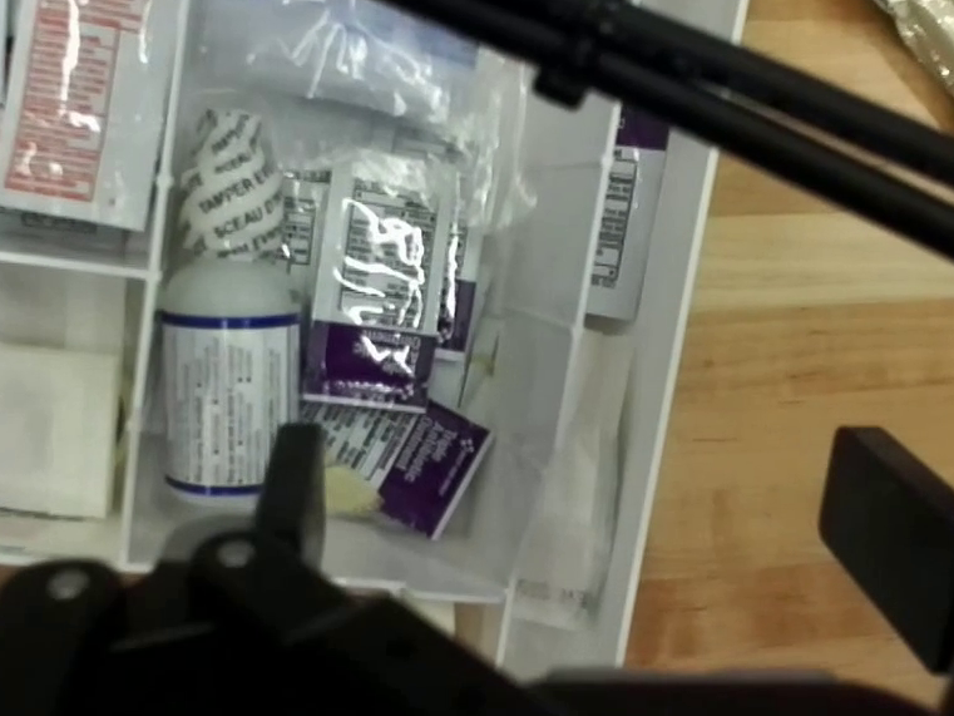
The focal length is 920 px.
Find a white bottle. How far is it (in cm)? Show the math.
Position in the image: (231, 311)
Edges: (230, 260), (230, 505)
Size in the image = 505 - 260 = 245 px
Physical size ≈ 6.0 cm
Depth = focal length * physical size / size in the image = 920 * 6.0 / 245 = 22.5 cm
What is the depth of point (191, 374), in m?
0.219
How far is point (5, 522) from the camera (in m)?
0.222
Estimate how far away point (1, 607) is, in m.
0.102
